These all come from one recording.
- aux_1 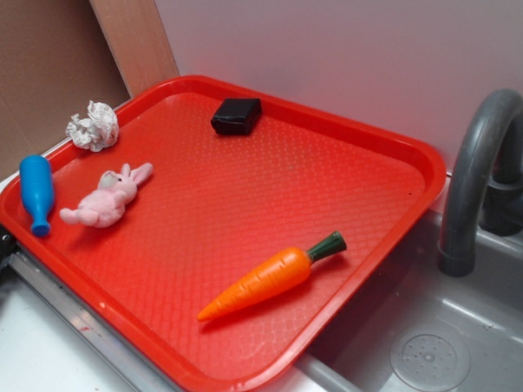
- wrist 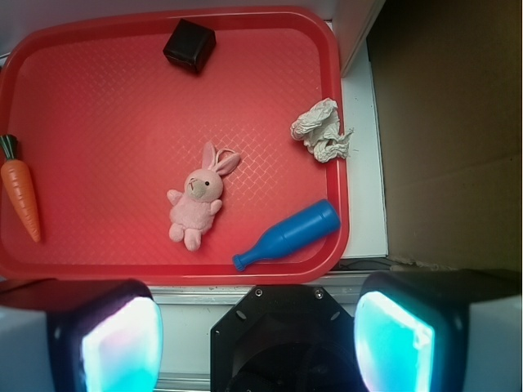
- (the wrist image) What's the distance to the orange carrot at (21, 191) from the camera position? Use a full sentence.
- Judging by eye, the orange carrot at (21, 191) is 27.0 cm from the camera.
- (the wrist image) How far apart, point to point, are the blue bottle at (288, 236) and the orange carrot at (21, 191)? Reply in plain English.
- Straight-line distance, the blue bottle at (288, 236) to the orange carrot at (21, 191): 28.3 cm.
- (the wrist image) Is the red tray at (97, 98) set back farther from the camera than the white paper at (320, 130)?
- Yes.
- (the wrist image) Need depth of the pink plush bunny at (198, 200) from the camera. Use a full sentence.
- Relative to the camera, the pink plush bunny at (198, 200) sits at a depth of 24.4 cm.
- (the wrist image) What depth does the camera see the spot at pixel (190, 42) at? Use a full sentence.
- The camera is separated from the spot at pixel (190, 42) by 27.0 cm.
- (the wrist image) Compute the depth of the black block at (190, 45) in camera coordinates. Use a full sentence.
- The range from the camera to the black block at (190, 45) is 26.9 cm.
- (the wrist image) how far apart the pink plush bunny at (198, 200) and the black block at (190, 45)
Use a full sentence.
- The distance from the pink plush bunny at (198, 200) to the black block at (190, 45) is 16.1 cm.
